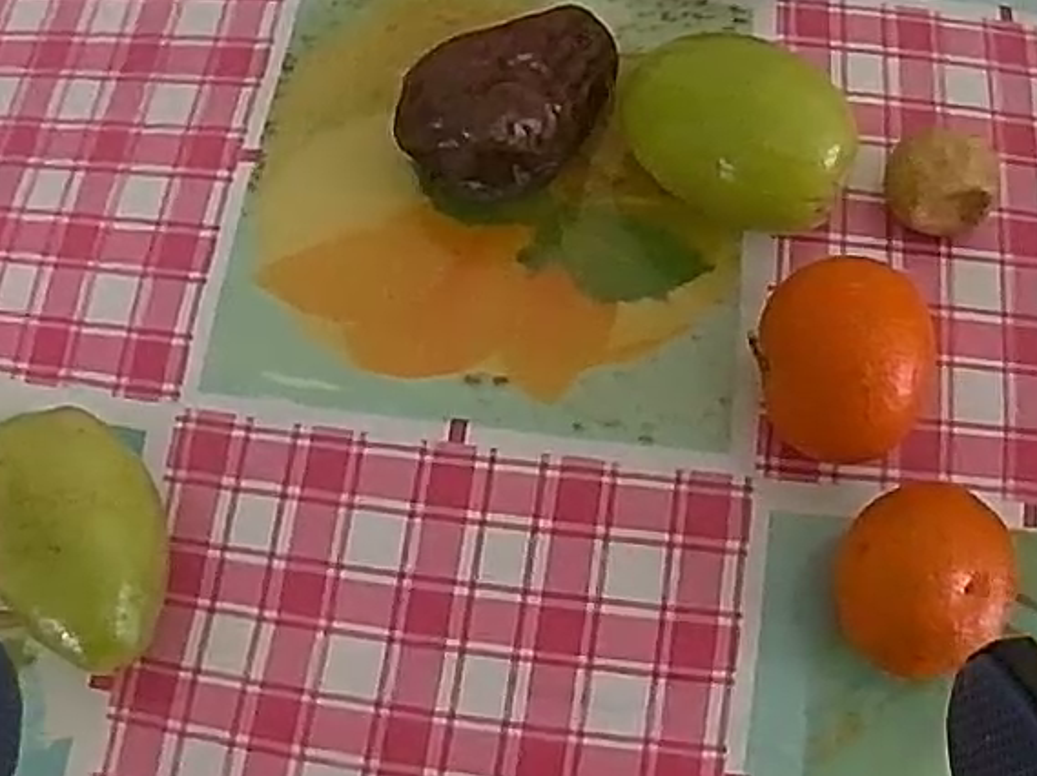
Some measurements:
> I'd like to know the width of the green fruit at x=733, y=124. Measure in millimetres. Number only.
49
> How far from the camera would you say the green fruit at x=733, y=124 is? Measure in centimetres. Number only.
21
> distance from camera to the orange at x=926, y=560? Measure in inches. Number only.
7
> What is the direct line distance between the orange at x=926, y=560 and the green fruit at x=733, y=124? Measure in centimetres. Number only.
9
